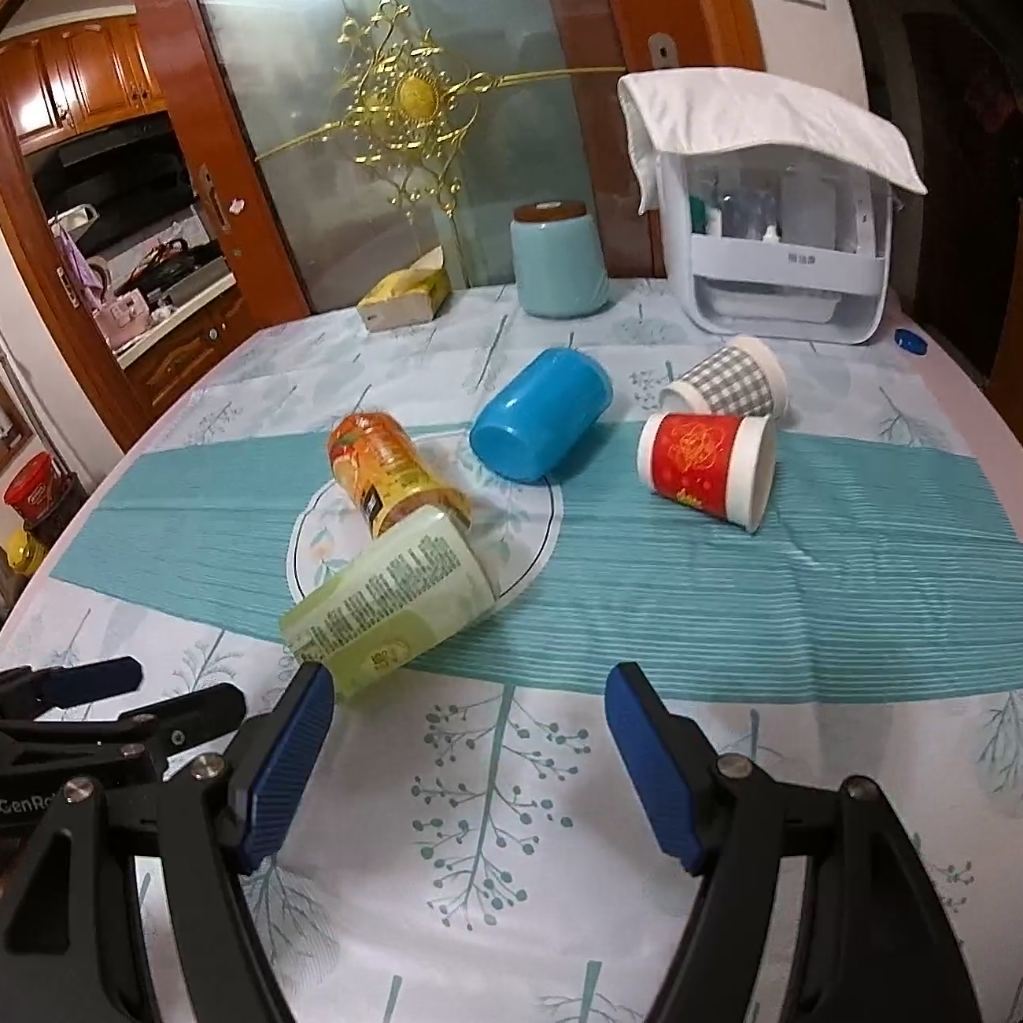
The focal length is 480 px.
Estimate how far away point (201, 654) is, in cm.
29.6
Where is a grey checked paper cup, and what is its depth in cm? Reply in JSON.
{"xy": [740, 378], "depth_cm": 28.0}
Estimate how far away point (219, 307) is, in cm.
146.9
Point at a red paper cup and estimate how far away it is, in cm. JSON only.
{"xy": [710, 463], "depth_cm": 24.2}
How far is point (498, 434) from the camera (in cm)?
31.0
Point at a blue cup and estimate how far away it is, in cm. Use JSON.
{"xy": [522, 434], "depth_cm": 30.0}
